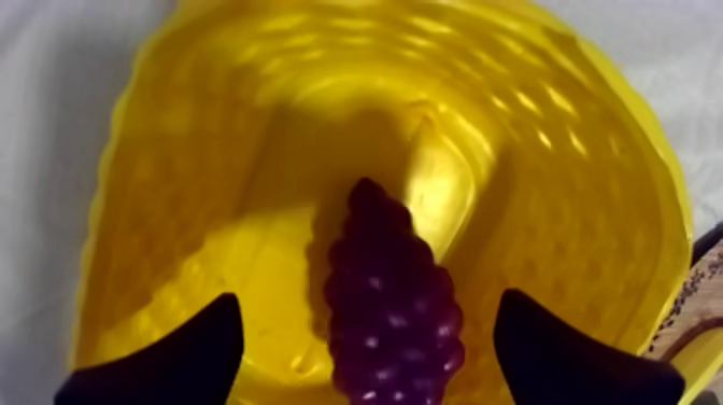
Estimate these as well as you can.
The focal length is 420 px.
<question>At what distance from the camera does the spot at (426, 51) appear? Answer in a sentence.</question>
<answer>The z-distance from the camera to the spot at (426, 51) is 0.15m.</answer>
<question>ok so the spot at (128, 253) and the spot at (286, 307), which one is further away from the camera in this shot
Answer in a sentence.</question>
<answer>Ranking the spot at (128, 253) and the spot at (286, 307) by depth, the farther comes out as the spot at (286, 307).</answer>
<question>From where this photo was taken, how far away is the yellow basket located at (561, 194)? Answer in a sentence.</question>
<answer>The picture puts the yellow basket located at (561, 194) at a depth of 0.17m.</answer>
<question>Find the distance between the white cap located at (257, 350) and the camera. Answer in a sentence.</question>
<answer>I don't see any white cap in this image.</answer>
